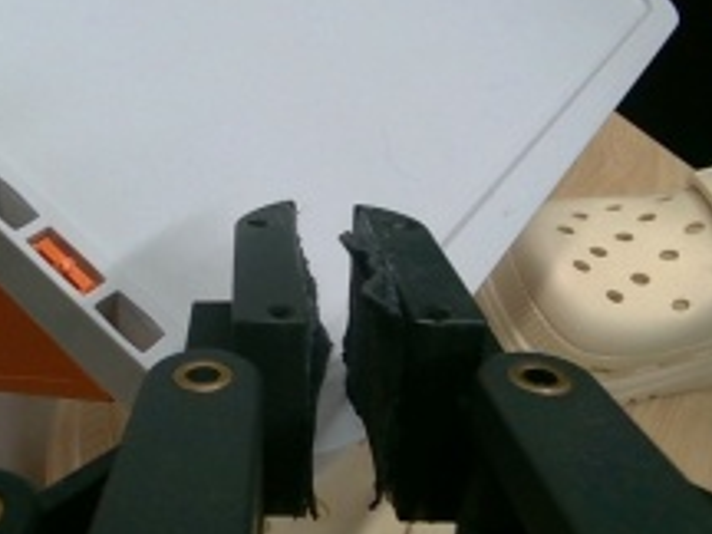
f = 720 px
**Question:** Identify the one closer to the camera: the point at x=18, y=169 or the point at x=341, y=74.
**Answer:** the point at x=18, y=169

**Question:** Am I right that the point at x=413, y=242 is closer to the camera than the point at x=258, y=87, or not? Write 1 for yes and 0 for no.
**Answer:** 1

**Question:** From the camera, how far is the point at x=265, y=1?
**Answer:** 6.6 inches

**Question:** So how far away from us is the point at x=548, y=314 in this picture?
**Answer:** 12.7 inches

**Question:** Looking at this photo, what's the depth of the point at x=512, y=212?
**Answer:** 5.9 inches

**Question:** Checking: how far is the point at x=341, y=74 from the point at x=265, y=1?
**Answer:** 1.1 inches

